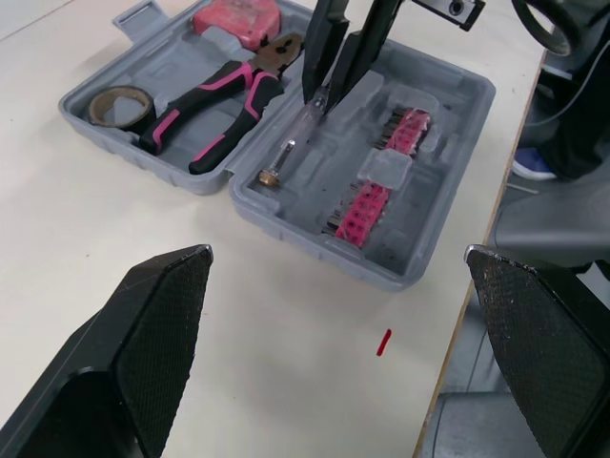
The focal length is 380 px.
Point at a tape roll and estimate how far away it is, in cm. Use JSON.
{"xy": [102, 102], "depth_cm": 25.0}
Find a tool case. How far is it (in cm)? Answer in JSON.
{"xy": [170, 59], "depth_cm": 28.5}
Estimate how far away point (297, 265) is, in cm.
21.4
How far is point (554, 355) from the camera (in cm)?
6.8
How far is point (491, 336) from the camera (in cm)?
9.1
